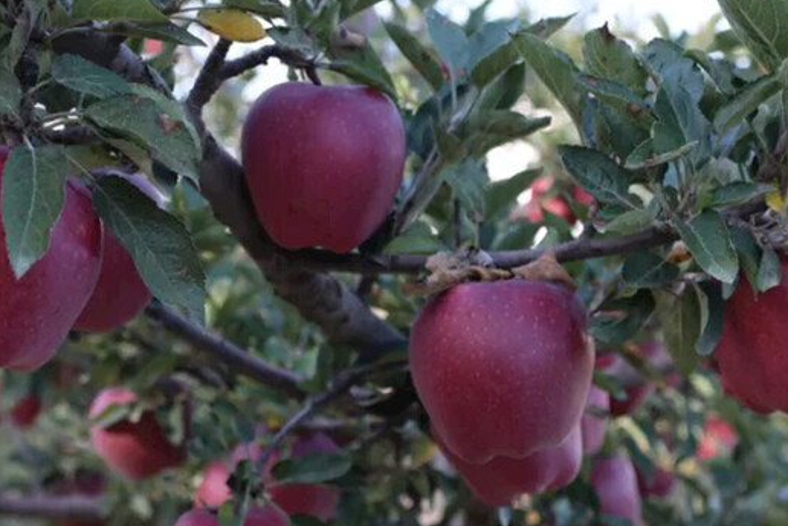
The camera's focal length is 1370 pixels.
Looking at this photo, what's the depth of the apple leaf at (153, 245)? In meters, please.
0.493
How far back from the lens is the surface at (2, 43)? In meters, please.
0.493
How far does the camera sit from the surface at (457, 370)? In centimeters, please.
53.5
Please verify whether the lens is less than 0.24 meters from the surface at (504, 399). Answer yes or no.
No
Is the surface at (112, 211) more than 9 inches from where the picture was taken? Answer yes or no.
Yes
